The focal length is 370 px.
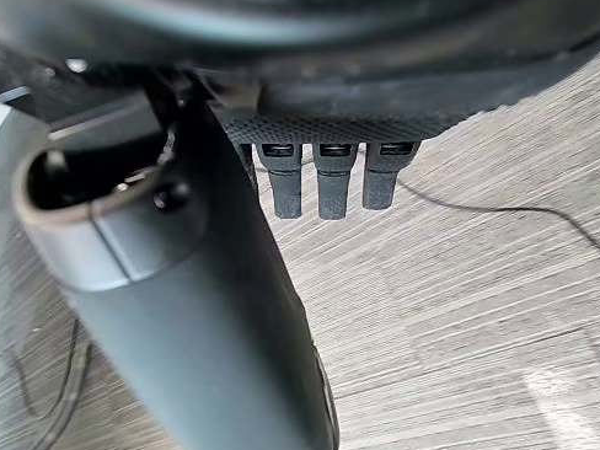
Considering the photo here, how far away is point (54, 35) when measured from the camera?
47 mm

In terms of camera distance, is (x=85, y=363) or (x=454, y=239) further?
(x=85, y=363)

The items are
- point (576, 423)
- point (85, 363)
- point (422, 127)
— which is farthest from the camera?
point (85, 363)

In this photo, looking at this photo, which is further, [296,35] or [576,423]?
[576,423]

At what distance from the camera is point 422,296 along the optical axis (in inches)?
25.70

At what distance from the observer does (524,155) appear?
59.6 centimetres

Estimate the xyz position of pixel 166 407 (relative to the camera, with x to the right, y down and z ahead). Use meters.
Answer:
(-0.023, 0.031, 0.061)

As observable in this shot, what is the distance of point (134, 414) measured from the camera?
3.484 ft

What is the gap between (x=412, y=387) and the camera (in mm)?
639

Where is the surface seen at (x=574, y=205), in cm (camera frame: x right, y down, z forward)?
(40.7, -2.8, 54.7)

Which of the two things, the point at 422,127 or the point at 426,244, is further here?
the point at 426,244

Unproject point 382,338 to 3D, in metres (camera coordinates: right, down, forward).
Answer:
(0.154, 0.213, 0.682)

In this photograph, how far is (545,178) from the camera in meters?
0.575

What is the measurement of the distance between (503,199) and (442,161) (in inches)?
4.91

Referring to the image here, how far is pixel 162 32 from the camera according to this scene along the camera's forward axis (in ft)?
0.149

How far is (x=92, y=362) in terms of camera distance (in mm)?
1204

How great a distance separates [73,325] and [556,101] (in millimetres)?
1482

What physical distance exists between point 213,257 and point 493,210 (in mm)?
648

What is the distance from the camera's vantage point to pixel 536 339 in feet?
1.789

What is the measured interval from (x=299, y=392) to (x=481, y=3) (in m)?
0.067

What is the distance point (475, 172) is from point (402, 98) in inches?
25.38

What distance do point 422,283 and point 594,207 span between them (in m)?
0.276

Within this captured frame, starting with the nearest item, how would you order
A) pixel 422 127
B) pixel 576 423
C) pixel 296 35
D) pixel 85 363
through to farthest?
pixel 296 35, pixel 422 127, pixel 576 423, pixel 85 363
